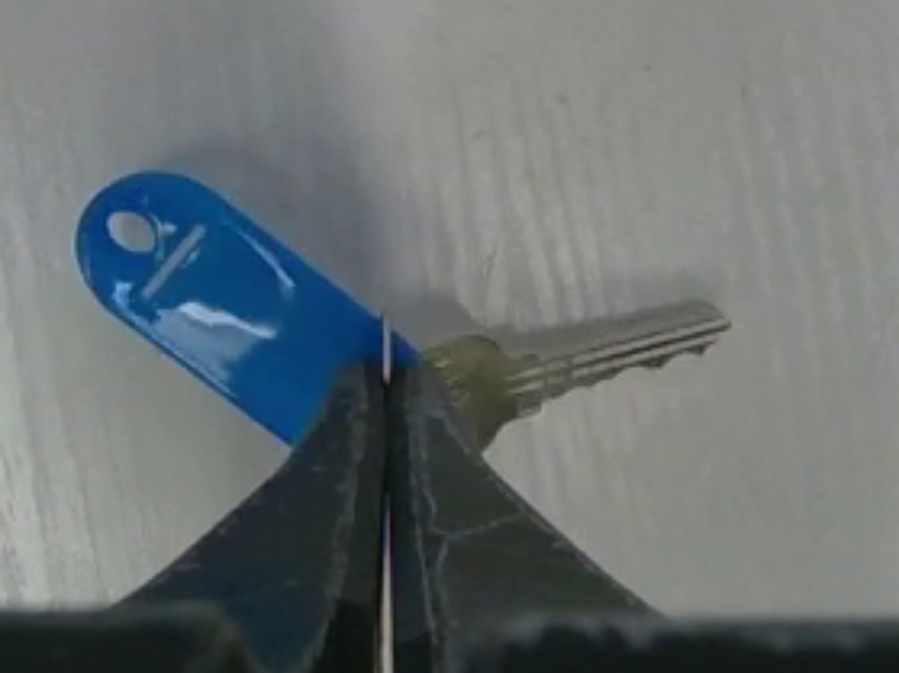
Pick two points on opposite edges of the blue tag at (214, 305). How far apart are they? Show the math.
Physical size ≈ 1.9 cm
Edge pixels: (176, 357), (269, 233)
Size in the image = sqrt((269 - 176)^2 + (357 - 233)^2) = 155 px
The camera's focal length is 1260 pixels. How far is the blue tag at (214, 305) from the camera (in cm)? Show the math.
Depth = focal length * physical size / size in the image = 1260 * 1.9 / 155 = 15.4 cm
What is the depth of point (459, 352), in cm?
16.6
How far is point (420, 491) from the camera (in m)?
0.102
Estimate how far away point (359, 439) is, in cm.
11.5
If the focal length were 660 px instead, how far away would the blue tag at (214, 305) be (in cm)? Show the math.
Depth = focal length * physical size / size in the image = 660 * 1.9 / 155 = 8.1 cm
